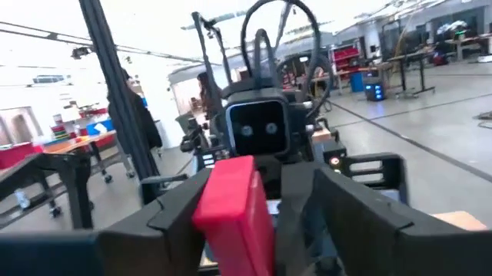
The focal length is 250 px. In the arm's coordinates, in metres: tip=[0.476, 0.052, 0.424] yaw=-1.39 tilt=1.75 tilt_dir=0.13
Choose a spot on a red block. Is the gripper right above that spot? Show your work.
Red block: at (231, 217)
Spot straight below the gripper: (280, 225)
Error right in the image ~ -0.015 m
Error up in the image ~ -0.035 m (measured in the arm's xy plane; from this camera angle, the point appears above the landing spot)
Image right, in the arm's axes = (cos(yaw), sin(yaw)) = (cos(-1.39), sin(-1.39)) = (0.180, -0.984)
Image up, in the arm's axes = (-sin(yaw), cos(yaw)) = (0.984, 0.180)
Move = error right * image right + error up * image up = -0.015 * (0.180, -0.984) + (-0.035) * (0.984, 0.180) = (-0.037, 0.008) m
New position = tip + move = (0.476, 0.052) + (-0.037, 0.008) = (0.439, 0.060) m
Length of the move = sqrt((-0.037)**2 + 0.008**2) = 0.038 m
Lined up (within 0.02 m)? 0.038 >= 0.02, so no
